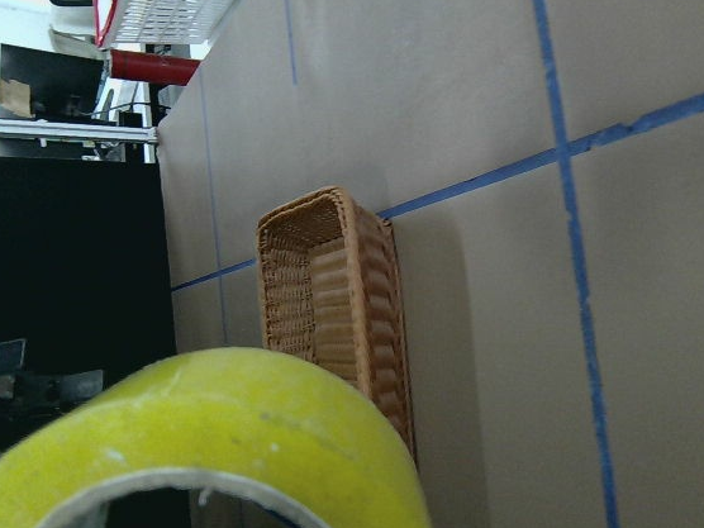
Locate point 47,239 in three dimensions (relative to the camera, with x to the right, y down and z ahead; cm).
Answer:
(-69.7, -5.5, 134.3)

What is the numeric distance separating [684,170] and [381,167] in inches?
12.50

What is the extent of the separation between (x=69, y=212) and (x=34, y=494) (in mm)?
1399

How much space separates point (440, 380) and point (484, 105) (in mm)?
245

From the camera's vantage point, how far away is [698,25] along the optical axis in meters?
0.32

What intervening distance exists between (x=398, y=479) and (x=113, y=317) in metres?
1.39

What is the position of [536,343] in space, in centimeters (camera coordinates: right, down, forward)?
(13.7, 5.9, 43.5)

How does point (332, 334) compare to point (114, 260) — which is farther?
point (114, 260)

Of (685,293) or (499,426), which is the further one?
(499,426)

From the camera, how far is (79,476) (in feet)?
0.39

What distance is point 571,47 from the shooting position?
393 millimetres

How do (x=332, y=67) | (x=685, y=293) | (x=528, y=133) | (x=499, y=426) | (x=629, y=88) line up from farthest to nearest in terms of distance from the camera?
(x=332, y=67)
(x=499, y=426)
(x=528, y=133)
(x=629, y=88)
(x=685, y=293)

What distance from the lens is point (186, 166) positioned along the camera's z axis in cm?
126.7

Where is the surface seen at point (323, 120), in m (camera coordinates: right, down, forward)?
(-0.034, -0.173, 0.709)

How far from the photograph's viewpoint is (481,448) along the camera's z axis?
493mm

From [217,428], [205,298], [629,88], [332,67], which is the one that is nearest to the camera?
[217,428]

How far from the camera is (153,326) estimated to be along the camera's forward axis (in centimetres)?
142.9

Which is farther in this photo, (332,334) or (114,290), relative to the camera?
(114,290)

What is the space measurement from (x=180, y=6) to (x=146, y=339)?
755 mm

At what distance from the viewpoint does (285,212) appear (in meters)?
0.65

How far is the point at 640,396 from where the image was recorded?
1.190 feet

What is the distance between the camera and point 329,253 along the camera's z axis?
0.69m

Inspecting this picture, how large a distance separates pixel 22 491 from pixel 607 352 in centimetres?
35.2
